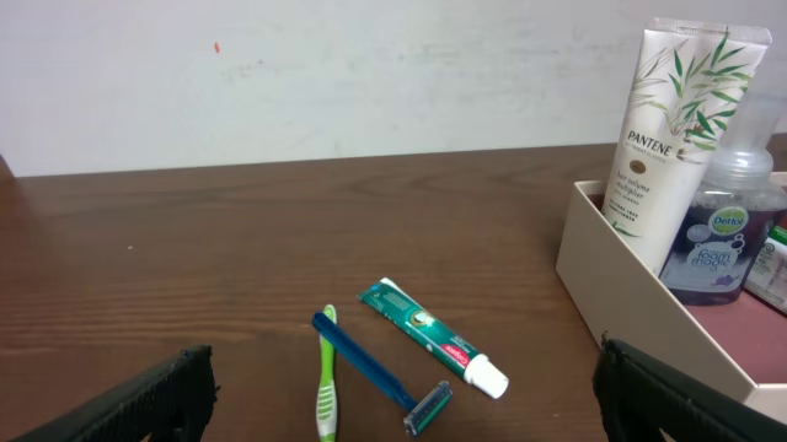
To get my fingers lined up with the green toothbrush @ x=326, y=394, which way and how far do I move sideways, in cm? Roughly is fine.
4 left
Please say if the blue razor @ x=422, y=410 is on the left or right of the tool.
right
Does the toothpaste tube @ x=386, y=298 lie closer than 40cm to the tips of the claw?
yes
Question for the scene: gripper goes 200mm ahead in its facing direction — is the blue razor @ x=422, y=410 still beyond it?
no
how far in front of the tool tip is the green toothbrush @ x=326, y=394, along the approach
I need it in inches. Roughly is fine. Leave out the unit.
4
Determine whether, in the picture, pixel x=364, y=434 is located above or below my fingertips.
below
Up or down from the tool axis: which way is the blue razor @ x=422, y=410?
down
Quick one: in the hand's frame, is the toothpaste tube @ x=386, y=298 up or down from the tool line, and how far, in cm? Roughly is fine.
13 down
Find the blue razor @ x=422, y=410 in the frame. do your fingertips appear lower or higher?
higher
